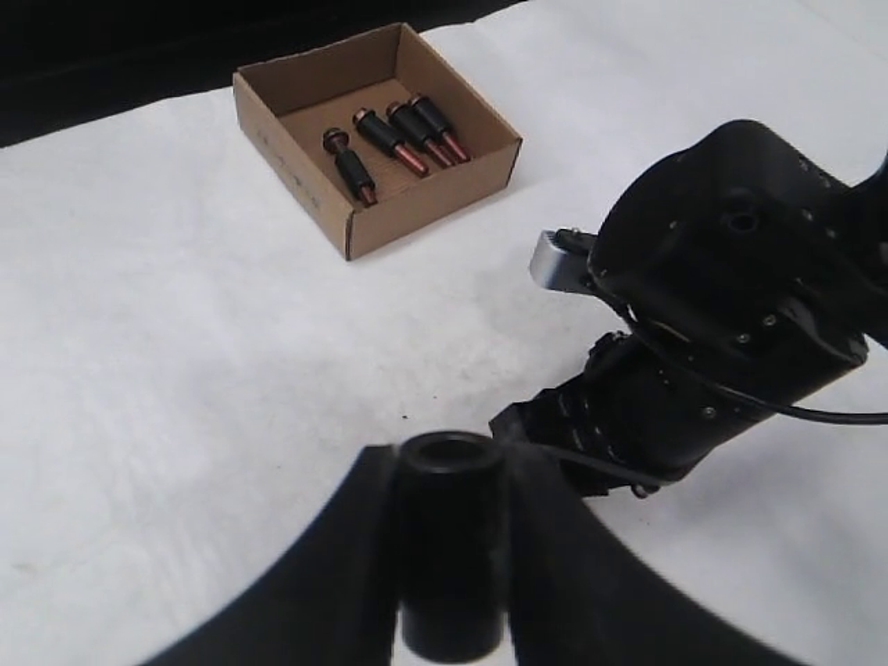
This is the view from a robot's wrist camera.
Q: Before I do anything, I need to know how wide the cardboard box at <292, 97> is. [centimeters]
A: 15.7 centimeters
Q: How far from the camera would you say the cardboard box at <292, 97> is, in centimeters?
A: 53.2 centimeters
